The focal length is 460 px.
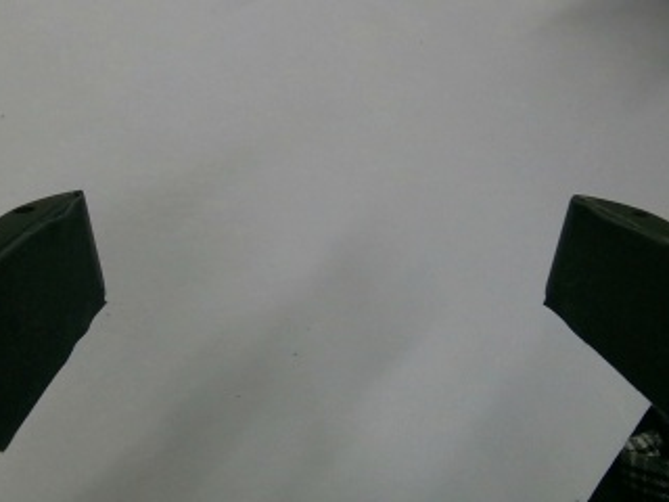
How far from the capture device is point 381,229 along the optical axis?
0.19 m

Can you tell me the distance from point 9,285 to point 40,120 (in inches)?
6.43

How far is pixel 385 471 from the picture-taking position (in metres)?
0.14

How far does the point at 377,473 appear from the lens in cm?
14.4

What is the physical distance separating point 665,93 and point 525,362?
0.633 feet

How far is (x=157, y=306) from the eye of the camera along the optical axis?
6.23 inches

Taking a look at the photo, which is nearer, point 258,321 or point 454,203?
point 258,321

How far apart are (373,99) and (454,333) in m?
0.12

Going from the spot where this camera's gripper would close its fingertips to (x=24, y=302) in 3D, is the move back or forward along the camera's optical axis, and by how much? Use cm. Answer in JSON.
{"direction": "back", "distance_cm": 4.2}

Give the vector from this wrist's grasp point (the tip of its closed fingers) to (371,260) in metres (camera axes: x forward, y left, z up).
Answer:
(0.074, -0.018, -0.008)

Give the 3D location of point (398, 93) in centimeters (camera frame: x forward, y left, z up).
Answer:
(23.0, -3.2, 7.9)

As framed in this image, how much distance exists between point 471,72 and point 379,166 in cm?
8.8

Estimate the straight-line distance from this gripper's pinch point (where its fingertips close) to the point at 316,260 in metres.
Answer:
0.07

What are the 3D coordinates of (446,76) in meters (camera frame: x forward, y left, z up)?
(0.242, -0.058, 0.091)

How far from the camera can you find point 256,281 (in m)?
0.17

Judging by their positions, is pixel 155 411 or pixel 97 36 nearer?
pixel 155 411

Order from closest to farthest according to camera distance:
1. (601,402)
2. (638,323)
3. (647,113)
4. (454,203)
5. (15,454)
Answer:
1. (638,323)
2. (15,454)
3. (601,402)
4. (454,203)
5. (647,113)

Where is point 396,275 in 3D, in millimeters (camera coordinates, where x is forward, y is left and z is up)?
(180, -24, -9)

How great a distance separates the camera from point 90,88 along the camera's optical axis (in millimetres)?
202

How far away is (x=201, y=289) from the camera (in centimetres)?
16.4

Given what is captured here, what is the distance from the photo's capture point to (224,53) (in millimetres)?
226

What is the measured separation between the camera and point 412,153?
212 millimetres

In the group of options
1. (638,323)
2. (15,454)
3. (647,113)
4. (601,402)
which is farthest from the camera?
(647,113)

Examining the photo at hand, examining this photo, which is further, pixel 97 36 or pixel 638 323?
pixel 97 36

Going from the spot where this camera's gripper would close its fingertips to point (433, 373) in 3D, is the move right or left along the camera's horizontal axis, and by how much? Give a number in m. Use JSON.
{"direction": "right", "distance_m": 0.039}

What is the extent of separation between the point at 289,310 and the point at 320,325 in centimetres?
1.3

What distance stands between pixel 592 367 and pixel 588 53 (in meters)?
0.19
